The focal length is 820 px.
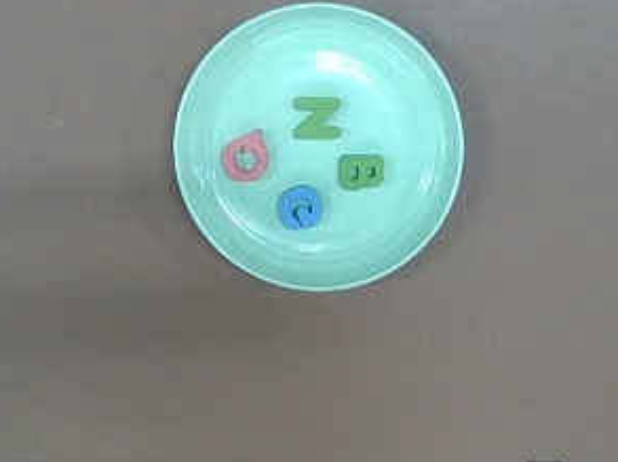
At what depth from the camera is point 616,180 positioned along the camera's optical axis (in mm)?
574

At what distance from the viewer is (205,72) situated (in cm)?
55.3

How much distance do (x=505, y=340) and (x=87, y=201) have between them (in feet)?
1.057

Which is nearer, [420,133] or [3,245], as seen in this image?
[420,133]

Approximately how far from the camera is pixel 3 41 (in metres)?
0.578

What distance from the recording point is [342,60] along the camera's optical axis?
1.847 ft

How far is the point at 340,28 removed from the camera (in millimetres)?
554

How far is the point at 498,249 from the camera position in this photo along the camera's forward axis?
1.933 feet

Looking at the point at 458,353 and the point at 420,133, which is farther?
the point at 458,353

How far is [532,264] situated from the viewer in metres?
0.590

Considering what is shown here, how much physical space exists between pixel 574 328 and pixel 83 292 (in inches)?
14.31

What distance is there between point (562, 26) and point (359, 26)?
5.57 inches

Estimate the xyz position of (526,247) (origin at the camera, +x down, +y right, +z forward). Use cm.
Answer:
(1.2, 15.7, 58.8)

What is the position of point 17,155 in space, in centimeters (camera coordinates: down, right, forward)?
(-5.5, -21.0, 59.5)

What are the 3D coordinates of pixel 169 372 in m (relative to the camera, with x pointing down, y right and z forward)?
(0.105, -0.104, 0.623)

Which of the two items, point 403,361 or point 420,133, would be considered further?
point 403,361

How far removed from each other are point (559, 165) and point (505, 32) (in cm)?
10.2

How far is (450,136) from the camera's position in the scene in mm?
555

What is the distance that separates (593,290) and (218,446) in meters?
0.304

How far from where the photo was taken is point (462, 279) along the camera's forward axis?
1.953 ft

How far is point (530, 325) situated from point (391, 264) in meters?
0.118
